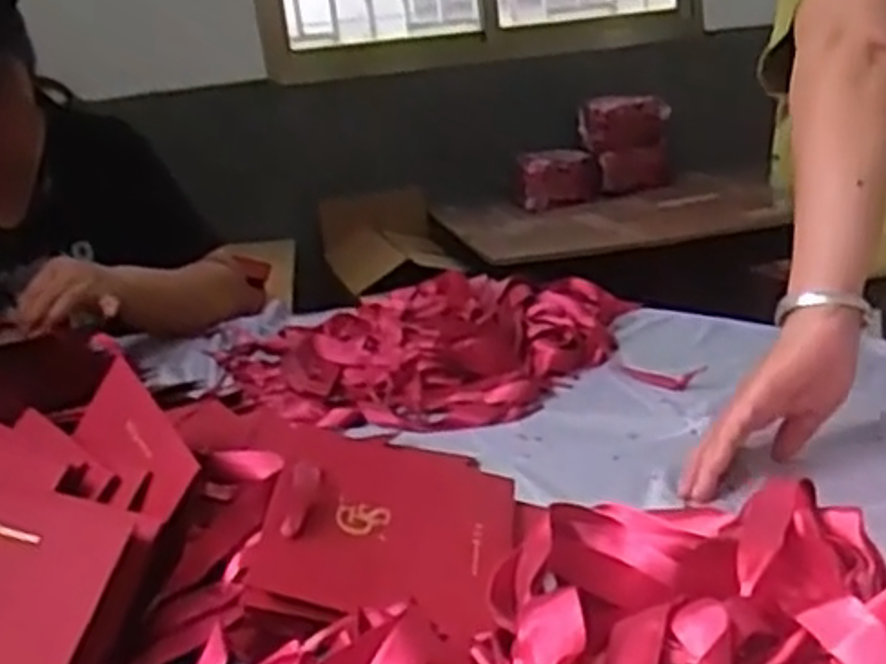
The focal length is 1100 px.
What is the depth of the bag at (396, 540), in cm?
62.8
